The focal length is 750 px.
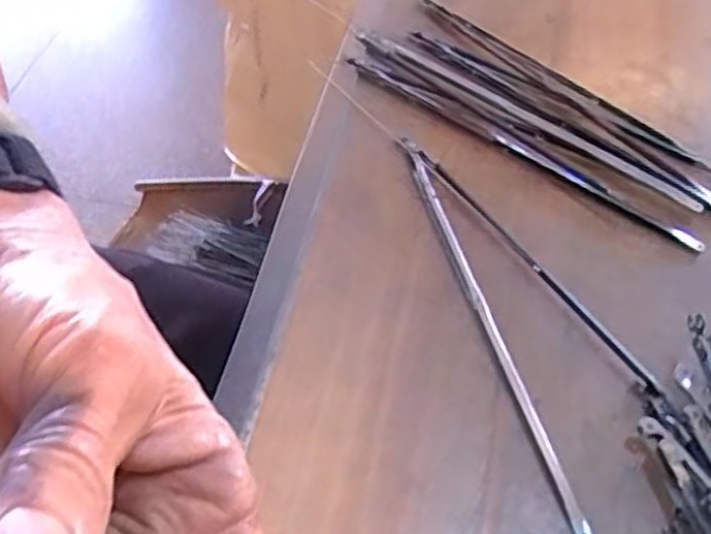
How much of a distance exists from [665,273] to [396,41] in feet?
0.58

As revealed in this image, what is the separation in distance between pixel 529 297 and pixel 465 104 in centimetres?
11.4

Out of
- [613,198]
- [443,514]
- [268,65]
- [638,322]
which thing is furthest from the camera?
[268,65]

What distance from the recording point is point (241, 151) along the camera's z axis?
1.17 metres

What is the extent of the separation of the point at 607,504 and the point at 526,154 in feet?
0.52

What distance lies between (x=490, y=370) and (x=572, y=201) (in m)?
0.10

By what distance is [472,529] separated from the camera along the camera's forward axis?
235 millimetres

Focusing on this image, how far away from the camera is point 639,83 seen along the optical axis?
14.67 inches

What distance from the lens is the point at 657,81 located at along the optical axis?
37.5 cm

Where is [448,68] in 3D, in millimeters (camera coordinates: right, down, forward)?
(47, -100, 377)

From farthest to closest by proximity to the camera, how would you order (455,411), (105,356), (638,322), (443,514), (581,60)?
(581,60) > (638,322) > (455,411) > (443,514) > (105,356)

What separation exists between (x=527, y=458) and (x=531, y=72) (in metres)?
0.20

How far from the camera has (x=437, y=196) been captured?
1.053 feet

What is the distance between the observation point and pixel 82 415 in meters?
0.15

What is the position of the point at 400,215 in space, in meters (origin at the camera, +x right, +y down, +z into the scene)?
(0.019, -0.022, 0.318)

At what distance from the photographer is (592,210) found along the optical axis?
0.32 m

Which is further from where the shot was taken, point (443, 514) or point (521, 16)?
point (521, 16)

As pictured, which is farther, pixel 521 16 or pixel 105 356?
pixel 521 16

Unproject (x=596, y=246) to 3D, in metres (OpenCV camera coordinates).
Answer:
(0.100, -0.009, 0.312)

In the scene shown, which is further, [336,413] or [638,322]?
[638,322]

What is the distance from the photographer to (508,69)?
375 millimetres

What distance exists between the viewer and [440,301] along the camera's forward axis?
0.29 meters

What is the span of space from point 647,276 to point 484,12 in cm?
17.7
